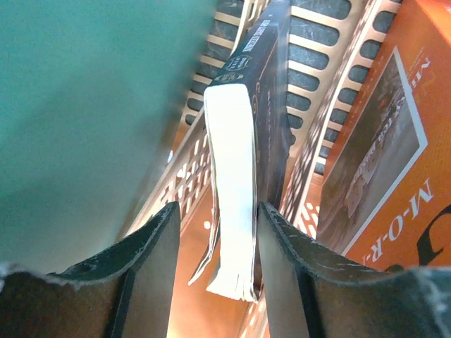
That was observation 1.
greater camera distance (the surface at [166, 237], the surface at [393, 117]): The surface at [393, 117]
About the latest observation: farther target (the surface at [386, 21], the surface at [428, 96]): The surface at [386, 21]
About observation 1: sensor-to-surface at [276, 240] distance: 97 mm
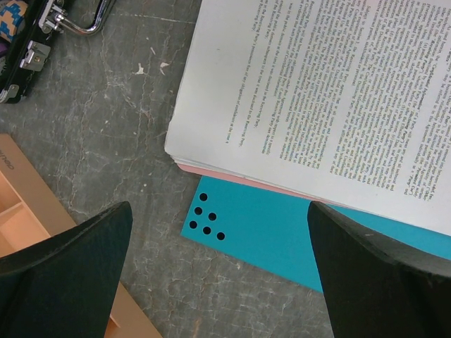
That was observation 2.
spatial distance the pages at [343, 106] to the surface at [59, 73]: 287 mm
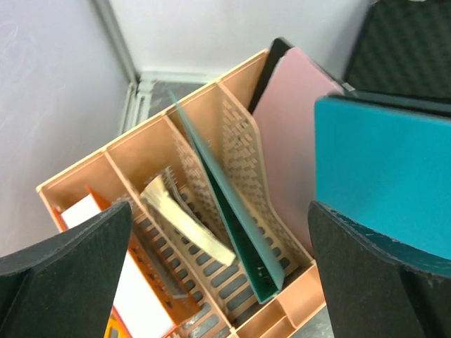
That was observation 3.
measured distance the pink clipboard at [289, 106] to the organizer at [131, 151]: 208 mm
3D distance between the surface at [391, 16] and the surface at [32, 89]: 587 mm
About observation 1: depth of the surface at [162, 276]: 99 mm
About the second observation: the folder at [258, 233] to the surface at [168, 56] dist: 195 mm
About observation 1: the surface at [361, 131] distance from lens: 247 mm
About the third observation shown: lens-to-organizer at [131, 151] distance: 379 mm
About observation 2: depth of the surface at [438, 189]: 273 mm
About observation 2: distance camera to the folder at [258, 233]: 298 mm
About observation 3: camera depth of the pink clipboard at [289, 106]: 395 mm
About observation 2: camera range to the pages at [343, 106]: 276 mm
